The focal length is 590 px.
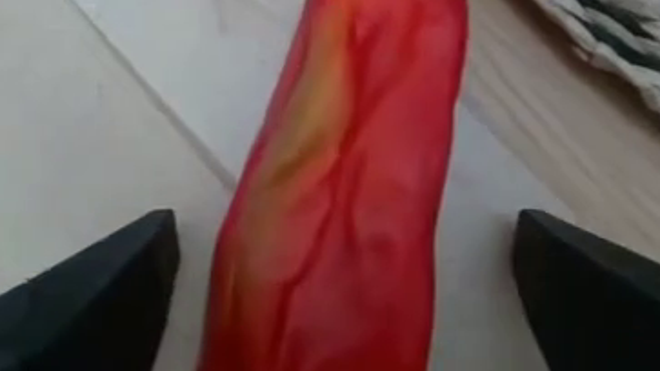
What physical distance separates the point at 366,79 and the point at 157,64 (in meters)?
0.05

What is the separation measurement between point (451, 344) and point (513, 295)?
0.047 feet

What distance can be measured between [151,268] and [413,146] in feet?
0.14

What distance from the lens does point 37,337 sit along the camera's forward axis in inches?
2.41

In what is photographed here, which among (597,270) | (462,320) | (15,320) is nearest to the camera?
(15,320)

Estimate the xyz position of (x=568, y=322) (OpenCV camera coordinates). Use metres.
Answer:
(0.035, 0.020, 0.092)

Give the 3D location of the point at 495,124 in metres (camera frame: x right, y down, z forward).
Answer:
(0.032, -0.012, 0.116)

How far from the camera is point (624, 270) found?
8.3cm

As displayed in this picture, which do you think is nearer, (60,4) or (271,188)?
(271,188)

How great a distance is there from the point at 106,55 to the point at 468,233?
0.256ft

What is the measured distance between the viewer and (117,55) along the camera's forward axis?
4.47 inches

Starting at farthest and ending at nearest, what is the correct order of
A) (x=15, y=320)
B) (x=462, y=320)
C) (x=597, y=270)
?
(x=462, y=320)
(x=597, y=270)
(x=15, y=320)

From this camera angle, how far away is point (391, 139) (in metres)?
0.08

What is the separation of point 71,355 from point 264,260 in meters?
0.03

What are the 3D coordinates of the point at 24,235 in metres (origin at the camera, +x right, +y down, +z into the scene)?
(-0.057, 0.009, 0.107)

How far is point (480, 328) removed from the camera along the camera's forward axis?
109mm

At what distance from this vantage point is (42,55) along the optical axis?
11.3cm

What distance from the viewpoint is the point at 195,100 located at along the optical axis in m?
0.11

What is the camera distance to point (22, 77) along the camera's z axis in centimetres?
11.2

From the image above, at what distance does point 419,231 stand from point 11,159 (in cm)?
8.0

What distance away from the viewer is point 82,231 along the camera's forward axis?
108 mm

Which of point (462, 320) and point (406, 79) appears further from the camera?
point (462, 320)

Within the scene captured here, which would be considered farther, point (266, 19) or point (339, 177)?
point (266, 19)
